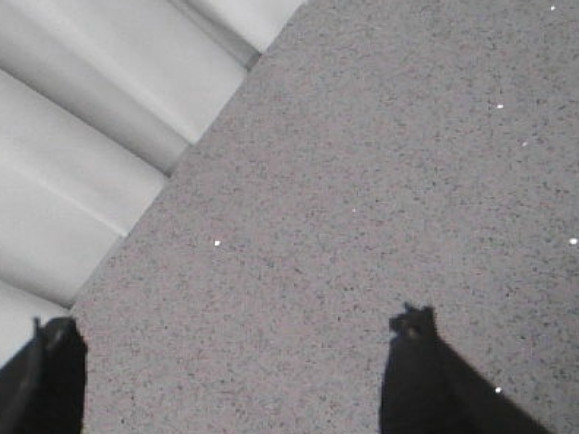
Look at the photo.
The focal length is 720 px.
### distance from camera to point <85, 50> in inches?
About 22.1 inches.

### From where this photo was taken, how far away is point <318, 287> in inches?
Its depth is about 22.0 inches.

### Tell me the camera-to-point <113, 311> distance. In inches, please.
Somewhere near 25.5 inches.

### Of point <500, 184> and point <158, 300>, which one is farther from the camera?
Point <158, 300> is further.

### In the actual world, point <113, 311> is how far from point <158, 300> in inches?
Estimated: 2.0 inches.

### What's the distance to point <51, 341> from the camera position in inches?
Estimated at 3.9 inches.

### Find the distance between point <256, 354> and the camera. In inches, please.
Roughly 22.0 inches.

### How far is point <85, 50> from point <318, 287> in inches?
Somewhere around 10.3 inches.

